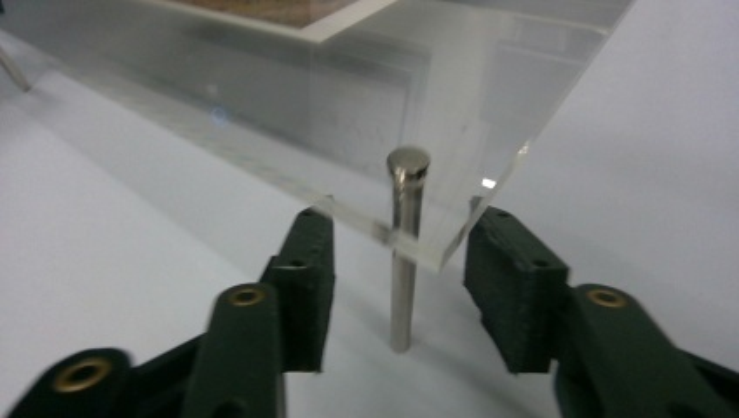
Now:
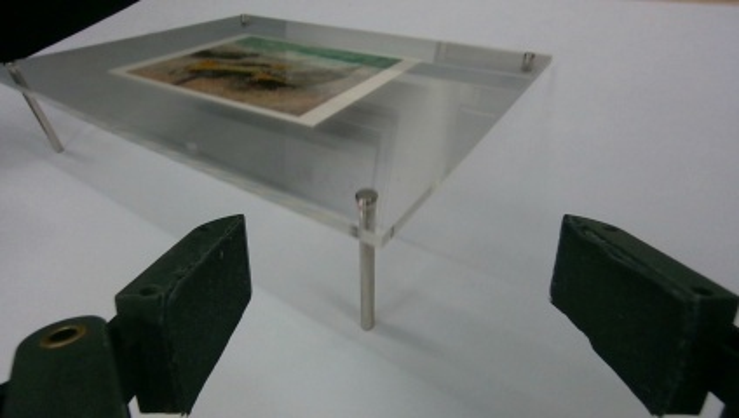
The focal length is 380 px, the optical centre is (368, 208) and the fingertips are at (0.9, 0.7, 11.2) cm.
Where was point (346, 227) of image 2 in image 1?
[368, 225]
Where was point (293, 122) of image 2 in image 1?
[293, 38]
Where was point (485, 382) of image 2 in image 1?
out of view
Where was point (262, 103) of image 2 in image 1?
[250, 12]
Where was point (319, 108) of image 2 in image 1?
[331, 18]
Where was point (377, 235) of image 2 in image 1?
[422, 247]
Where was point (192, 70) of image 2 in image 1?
out of view
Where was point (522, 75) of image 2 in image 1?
out of view
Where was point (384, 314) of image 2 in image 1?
[422, 334]
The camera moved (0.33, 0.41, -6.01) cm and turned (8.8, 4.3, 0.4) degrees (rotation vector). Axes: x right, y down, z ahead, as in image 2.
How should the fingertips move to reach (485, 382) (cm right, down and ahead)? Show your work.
Same point in image 1: out of view, so can't triangulate
Estimated depth ~ 14.7 cm
Right of the camera = (x - centre x) * depth / focal length = (485 - 368) * 14.7 / 380 = 4.5 cm
Down from the camera = (y - centre y) * depth / focal length = (382 - 208) * 14.7 / 380 = 6.7 cm
From the fingertips = (right, down, depth) - fingertips = (4.5, 6.7, 14.7) - (0.9, 0.7, 11.2) = (3.6, 6.0, 3.5) cm
Would closing now pinch that exact spot? no
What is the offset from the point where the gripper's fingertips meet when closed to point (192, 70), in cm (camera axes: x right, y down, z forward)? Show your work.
Same point in image 1: out of view, so can't triangulate
Estimated depth ~ 25.7 cm
Right of the camera = (x - centre x) * depth / focal length = (192 - 368) * 25.7 / 380 = -11.9 cm
Down from the camera = (y - centre y) * depth / focal length = (70 - 208) * 25.7 / 380 = -9.3 cm
From the fingertips = (right, down, depth) - fingertips = (-11.9, -9.3, 25.7) - (0.9, 0.7, 11.2) = (-12.8, -10.0, 14.5) cm
Would closing now pinch that exact spot? no
